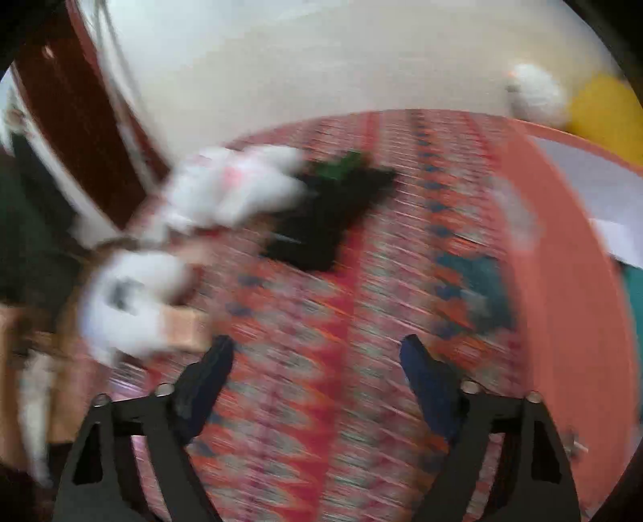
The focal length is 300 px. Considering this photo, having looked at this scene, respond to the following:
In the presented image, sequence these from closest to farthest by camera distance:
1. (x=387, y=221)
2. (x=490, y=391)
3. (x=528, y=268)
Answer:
(x=490, y=391)
(x=528, y=268)
(x=387, y=221)

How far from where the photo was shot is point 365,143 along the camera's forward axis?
405 mm

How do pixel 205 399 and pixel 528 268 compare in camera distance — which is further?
pixel 528 268

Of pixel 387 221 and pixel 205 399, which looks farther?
pixel 387 221

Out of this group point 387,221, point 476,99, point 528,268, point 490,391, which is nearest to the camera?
point 490,391

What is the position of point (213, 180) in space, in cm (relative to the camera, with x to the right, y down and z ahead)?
(-14.4, -13.0, 33.2)

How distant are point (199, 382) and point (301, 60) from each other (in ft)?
2.291

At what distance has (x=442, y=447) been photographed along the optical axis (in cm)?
16.7

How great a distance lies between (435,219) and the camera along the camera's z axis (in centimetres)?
28.5

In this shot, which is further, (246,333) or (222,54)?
(222,54)

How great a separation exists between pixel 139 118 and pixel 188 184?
0.704 metres

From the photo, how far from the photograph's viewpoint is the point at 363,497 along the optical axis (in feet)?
0.533

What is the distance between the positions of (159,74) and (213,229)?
0.655m

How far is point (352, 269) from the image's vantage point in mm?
281

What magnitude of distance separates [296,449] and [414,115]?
1.754 feet

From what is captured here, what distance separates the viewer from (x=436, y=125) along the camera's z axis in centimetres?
38.8

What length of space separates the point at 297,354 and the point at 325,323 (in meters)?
0.038

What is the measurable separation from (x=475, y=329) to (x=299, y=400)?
16.4 centimetres

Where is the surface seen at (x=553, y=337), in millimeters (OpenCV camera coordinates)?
(198, 51, 170)

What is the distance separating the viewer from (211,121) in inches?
27.09

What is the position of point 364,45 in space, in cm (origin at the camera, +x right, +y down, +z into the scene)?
(9.4, -51.6, 44.5)

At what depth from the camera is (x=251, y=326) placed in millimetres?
277

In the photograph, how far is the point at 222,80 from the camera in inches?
22.45
